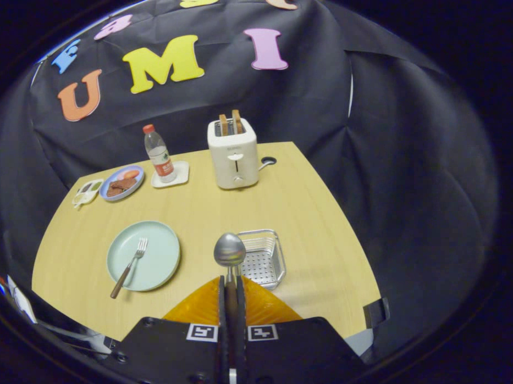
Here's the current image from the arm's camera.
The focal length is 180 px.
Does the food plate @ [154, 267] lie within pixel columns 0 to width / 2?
Yes

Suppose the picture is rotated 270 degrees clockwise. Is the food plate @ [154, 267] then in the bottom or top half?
Bottom

